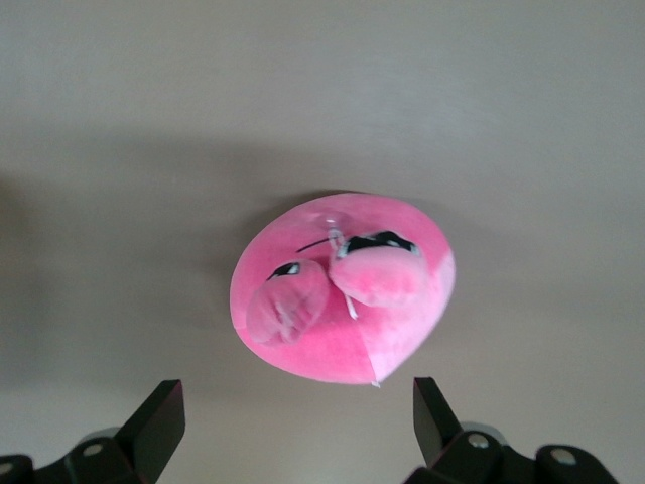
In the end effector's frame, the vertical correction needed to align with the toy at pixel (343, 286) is 2.9 centimetres up.
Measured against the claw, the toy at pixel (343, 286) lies right.
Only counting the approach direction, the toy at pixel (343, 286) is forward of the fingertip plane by 5.8 centimetres.
